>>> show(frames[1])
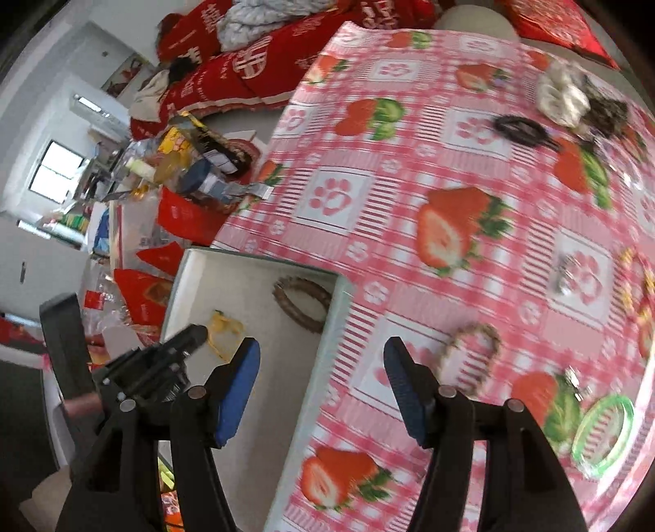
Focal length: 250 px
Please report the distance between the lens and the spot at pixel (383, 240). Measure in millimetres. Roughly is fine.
211
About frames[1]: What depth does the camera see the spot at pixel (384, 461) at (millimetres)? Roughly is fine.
161
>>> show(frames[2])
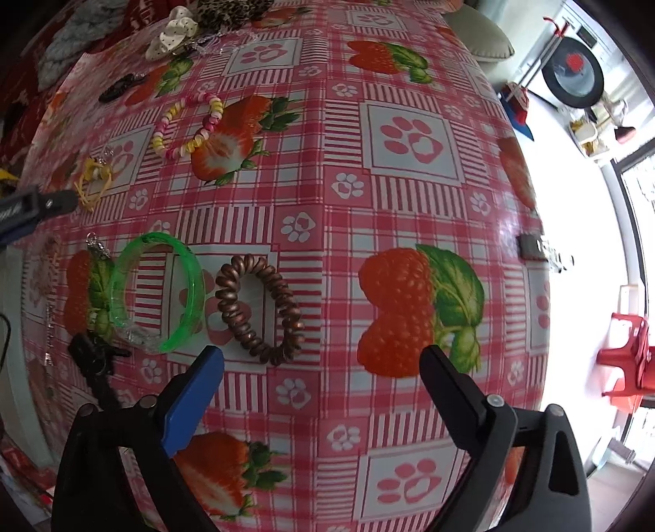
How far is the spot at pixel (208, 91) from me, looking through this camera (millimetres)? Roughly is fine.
165
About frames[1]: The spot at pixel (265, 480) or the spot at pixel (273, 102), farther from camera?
spot at pixel (273, 102)
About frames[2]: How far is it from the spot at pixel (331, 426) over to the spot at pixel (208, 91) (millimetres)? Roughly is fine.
282
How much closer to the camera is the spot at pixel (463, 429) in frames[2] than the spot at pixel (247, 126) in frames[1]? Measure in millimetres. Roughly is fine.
1208
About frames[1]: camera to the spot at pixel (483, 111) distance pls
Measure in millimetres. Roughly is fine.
190
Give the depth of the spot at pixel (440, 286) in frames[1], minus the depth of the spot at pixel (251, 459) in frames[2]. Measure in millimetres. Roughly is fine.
56
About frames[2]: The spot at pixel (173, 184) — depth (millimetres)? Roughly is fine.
151
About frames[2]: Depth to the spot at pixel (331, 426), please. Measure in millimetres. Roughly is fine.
128
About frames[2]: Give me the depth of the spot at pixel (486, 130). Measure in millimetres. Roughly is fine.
162
